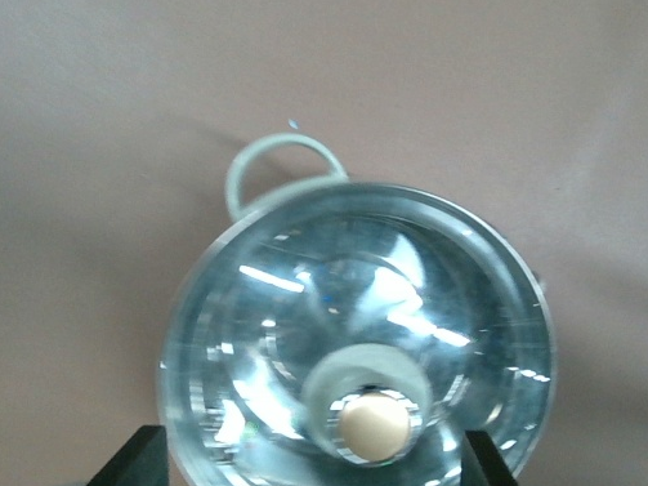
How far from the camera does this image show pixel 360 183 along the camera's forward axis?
0.931 feet

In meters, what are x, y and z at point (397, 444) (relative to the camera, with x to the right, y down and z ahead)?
(0.035, 0.096, 0.232)

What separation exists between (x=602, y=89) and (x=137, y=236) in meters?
0.41

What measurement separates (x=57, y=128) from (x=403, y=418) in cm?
34.7

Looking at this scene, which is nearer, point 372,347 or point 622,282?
point 372,347

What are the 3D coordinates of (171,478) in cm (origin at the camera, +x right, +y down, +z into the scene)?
(-13.5, 20.9, 43.7)

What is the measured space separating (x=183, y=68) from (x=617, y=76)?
0.36 meters

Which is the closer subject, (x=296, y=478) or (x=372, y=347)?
(x=372, y=347)

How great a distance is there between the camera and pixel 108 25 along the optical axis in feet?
1.30

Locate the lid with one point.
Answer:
[317,288]

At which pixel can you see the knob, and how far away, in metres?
(375, 426), 0.231 metres

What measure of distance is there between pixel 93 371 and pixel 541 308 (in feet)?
1.18

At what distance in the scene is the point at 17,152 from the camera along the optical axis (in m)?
0.41

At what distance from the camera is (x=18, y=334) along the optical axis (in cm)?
41.9

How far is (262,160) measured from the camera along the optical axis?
41.3 cm

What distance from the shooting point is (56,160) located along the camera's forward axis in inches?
16.00

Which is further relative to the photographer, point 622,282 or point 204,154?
point 622,282

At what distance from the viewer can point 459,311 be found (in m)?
0.34

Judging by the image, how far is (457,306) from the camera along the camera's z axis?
13.49 inches
